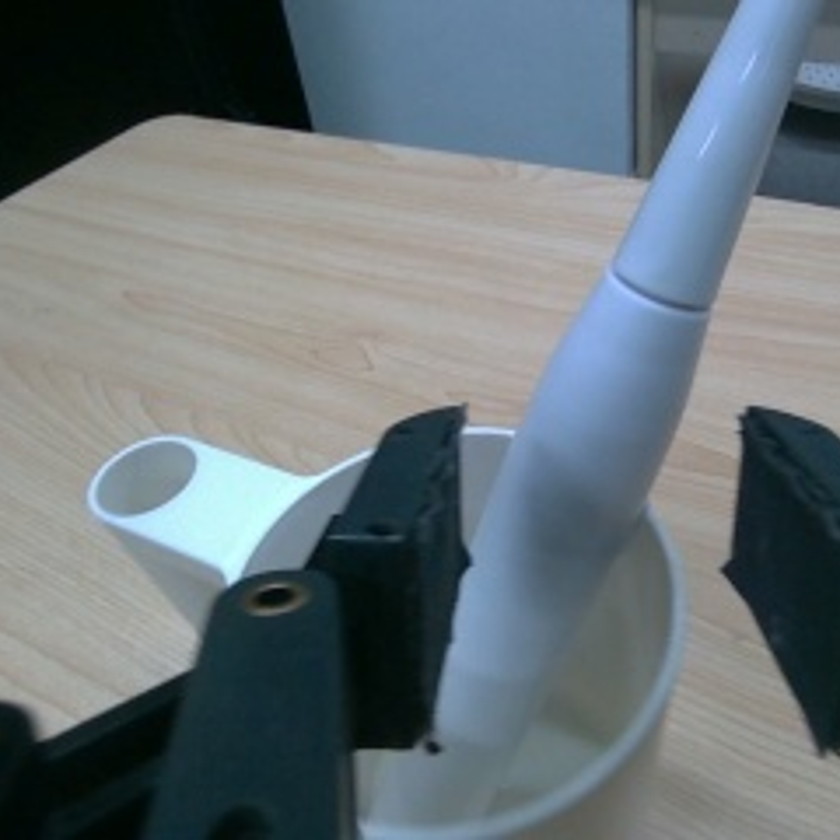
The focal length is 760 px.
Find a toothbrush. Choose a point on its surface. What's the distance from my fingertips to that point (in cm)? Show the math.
Where the fingertips would meet: pixel (598, 464), depth: about 11.2 cm
Toothbrush: pixel (561, 516), depth: about 12.3 cm
Forward = object depth - fingertip depth = 12.3 - 11.2 = 1.1 cm
Right of the fingertips: about -0.5 cm
Down from the fingertips: about 0.9 cm
Distance = sqrt(forward^2 + right^2 + down^2) = sqrt(1.1^2 + (-0.5)^2 + 0.9^2) = 1.5 cm
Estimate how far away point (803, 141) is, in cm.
167.2
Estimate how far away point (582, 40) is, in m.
1.26
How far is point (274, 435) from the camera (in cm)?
29.5
